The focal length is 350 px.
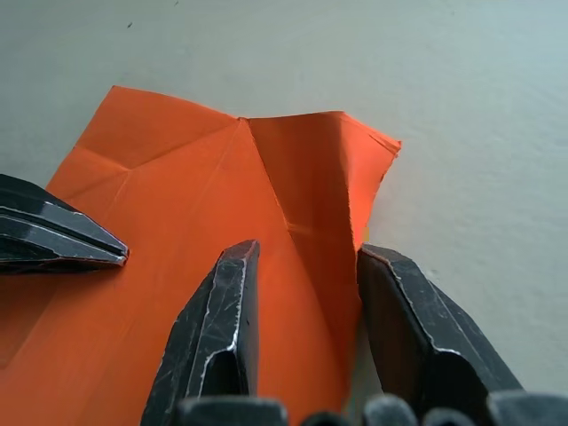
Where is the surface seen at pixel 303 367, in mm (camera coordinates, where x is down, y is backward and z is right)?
(43, -94, 5)

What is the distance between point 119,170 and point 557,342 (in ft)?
0.53

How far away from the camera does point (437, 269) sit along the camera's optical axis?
101 millimetres

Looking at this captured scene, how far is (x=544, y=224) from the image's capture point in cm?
9.9

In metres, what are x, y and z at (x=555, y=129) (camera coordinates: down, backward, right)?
(-0.026, -0.110, 0.087)

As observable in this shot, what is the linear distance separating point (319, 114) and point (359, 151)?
21 millimetres

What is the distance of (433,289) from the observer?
0.07 m

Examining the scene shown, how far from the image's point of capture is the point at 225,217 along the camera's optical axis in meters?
0.12

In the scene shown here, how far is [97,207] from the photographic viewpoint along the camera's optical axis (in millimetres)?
144

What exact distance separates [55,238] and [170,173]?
0.05 meters

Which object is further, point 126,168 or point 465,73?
point 126,168

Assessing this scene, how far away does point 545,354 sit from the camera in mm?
86

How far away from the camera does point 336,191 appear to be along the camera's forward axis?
107 mm

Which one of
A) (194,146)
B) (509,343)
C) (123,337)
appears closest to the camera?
(509,343)

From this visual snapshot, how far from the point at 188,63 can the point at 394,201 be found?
0.398 ft

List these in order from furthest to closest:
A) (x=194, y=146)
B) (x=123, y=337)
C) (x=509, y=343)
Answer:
(x=194, y=146), (x=123, y=337), (x=509, y=343)

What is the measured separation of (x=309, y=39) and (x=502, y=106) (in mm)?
84

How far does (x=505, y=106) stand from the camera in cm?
11.7

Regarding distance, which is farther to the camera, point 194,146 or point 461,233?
point 194,146

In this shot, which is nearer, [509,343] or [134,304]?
[509,343]

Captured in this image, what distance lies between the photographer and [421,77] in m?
0.13

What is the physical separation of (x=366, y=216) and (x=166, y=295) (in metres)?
0.07

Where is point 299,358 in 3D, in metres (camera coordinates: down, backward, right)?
(0.041, -0.096, 0.004)
